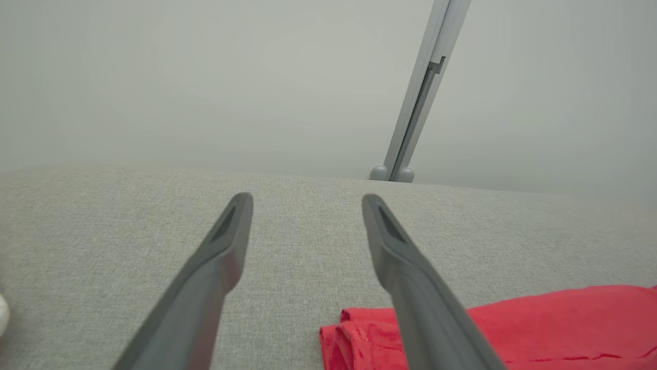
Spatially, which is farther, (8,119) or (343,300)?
(8,119)

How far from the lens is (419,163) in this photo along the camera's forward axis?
29.10 inches

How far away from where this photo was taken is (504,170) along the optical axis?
0.769 meters

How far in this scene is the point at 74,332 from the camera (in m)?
0.174

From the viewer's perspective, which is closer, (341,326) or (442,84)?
(341,326)

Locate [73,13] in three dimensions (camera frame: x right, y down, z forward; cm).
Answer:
(-46.2, -31.2, 48.7)

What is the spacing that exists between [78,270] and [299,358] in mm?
181

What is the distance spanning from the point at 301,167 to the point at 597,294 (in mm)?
567

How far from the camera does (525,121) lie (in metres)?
0.696

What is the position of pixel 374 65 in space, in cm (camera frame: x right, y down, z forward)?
(9.2, -24.3, 59.3)

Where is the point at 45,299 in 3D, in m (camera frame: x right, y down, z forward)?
(-0.198, 0.081, 0.188)

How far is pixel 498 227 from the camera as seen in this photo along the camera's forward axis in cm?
34.8

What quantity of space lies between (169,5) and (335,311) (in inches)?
22.86

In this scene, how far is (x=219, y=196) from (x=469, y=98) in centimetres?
58.3

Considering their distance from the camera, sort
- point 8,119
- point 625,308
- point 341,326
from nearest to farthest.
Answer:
point 341,326 < point 625,308 < point 8,119

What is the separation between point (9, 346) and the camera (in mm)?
159

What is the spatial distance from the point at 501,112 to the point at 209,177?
65.2 cm

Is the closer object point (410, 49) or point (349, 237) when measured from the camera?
point (349, 237)

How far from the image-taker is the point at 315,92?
2.008 feet

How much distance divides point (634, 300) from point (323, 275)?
0.792ft

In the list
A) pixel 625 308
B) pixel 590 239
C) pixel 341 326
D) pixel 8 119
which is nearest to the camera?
pixel 341 326

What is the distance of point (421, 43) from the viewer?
57.9 cm

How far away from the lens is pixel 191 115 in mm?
611
